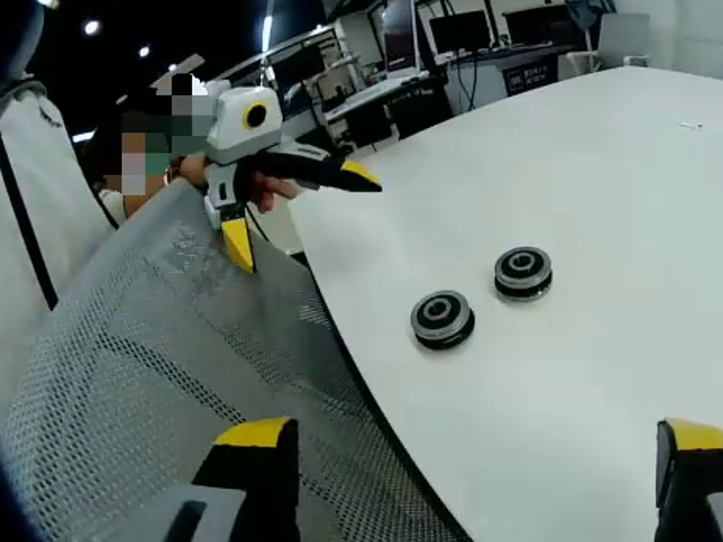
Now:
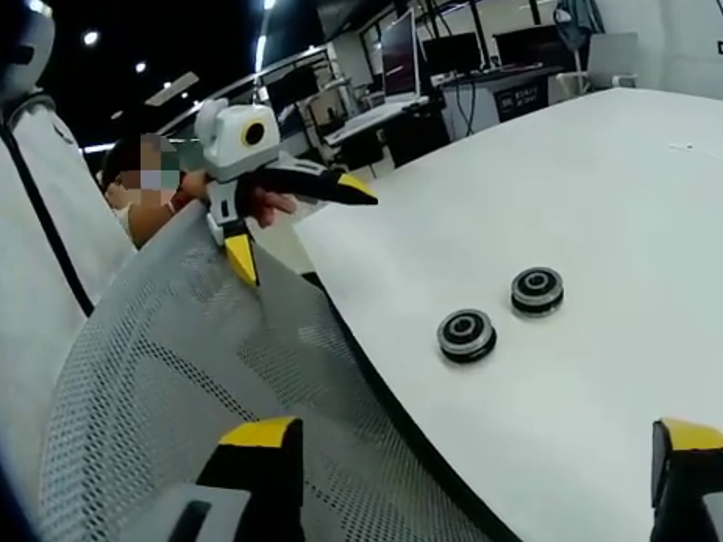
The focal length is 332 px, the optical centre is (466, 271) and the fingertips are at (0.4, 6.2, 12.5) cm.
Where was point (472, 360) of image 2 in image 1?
[447, 346]
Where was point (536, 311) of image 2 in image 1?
[522, 295]
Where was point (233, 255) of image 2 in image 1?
[229, 239]
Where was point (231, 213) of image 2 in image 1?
[229, 196]
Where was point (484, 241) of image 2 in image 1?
[475, 221]
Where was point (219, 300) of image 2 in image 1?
[206, 286]
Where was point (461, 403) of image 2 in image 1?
[435, 391]
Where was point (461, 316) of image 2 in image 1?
[436, 298]
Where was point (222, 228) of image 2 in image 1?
[219, 212]
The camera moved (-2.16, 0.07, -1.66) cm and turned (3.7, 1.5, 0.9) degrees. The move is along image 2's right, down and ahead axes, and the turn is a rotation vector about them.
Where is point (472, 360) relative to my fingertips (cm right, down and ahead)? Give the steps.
Same point in image 1: (447, 346)
Lens distortion: small
Without the rotation = (447, 346) rotated by (-3.7, -1.5, -0.9) degrees = (439, 369)
Parallax in x = 439 - 472 = -33 px
Pixels from centre = 439 - 466 = -27 px
Depth = (focal length · move right - pixels from centre · move ahead) / parallax = (332 · (-2.16) - (-27) · (-1.66)) / (-33) = (-717.12 - 44.82) / (-33) = -761.94 / (-33) = 23.1 cm
Right of the camera = (x - centre x) · depth / focal length = (472 - 466) · 23.1 / 332 = 0.4 cm
Down from the camera = (y - centre y) · depth / focal length = (360 - 271) · 23.1 / 332 = 6.2 cm
From the fingertips = (right, down, depth) - fingertips = (0.4, 6.2, 23.1) - (0.4, 6.2, 12.5) = (0.0, 0.0, 10.6) cm
If I closed now, would that point be between the fingertips? no
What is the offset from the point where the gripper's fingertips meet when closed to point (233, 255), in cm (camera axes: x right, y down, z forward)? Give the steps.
Same point in image 1: (229, 239)
Lens distortion: too large to triangulate
Depth by eye ≈ 21.3 cm
Right of the camera ≈ -18.3 cm
Down from the camera ≈ -1.3 cm
From the fingertips = (right, down, depth) - fingertips = (-18.3, -1.3, 21.3) - (0.4, 6.2, 12.5) = (-18.7, -7.5, 8.8) cm
If I closed now, would that point be between the fingertips? no
